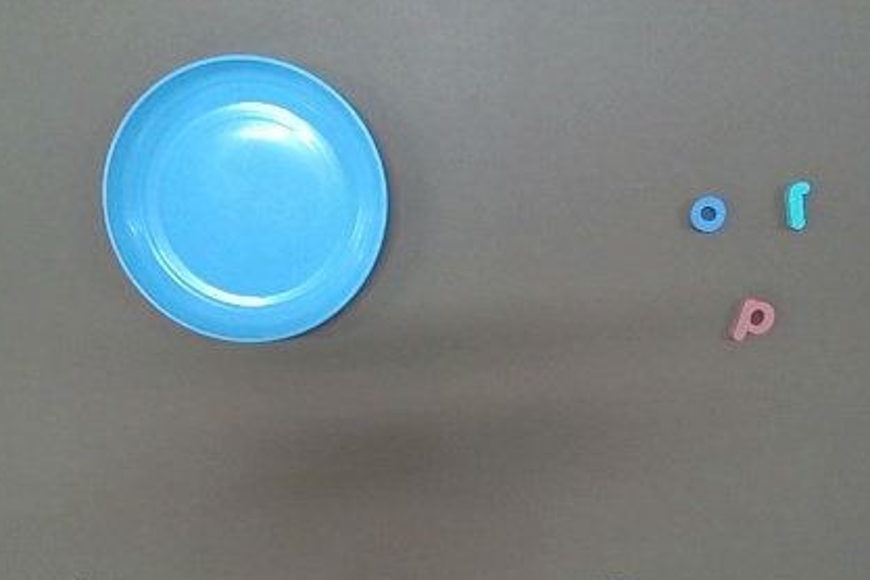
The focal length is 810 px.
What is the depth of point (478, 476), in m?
0.614
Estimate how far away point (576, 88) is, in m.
0.565
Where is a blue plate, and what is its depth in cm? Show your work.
Location: (247, 190)
Edges: (103, 199), (387, 199)
Span in pixels = 387 - 103 = 284 px
Actual span ≈ 19.7 cm
Depth = focal length * actual span / span in pixels = 810 * 19.7 / 284 = 56.2 cm
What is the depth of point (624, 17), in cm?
55.6
